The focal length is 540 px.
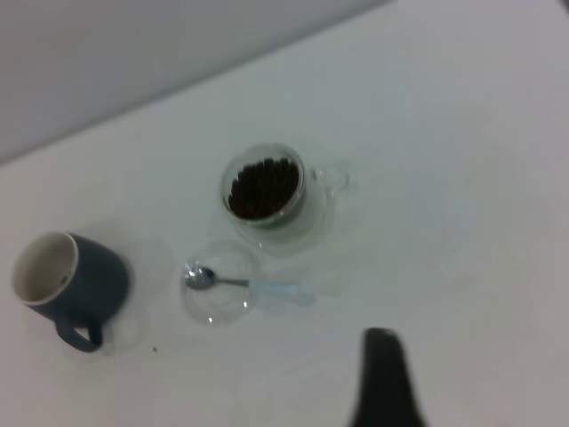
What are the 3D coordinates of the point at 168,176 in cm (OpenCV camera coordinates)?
(-13.4, -5.0, 65.0)

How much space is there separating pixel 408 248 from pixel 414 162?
0.311 feet

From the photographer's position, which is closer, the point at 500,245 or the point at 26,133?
the point at 500,245

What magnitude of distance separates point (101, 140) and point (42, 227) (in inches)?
5.31

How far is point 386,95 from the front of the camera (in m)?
0.598

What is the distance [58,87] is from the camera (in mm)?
680

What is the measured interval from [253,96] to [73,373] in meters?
0.373

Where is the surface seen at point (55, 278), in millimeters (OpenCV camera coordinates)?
(-239, 64, 581)

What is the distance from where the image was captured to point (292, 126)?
0.622 meters

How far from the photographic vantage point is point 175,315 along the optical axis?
1.841 feet

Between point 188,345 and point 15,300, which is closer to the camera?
point 188,345

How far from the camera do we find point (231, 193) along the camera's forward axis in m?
0.526

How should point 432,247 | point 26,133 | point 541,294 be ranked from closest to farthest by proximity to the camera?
point 541,294, point 432,247, point 26,133

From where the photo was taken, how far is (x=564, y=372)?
1.399 ft

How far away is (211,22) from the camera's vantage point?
2.109 feet

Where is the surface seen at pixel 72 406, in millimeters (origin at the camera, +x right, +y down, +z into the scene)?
(-210, 191, 553)

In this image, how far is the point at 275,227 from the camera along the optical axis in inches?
20.31

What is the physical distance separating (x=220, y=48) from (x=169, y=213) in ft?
0.717

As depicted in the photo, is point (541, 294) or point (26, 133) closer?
point (541, 294)

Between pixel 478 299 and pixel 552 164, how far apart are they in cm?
14.7

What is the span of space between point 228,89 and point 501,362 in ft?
1.449

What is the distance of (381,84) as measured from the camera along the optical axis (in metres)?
0.608

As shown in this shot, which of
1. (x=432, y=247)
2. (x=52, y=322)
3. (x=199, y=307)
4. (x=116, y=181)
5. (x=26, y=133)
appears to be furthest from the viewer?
(x=26, y=133)
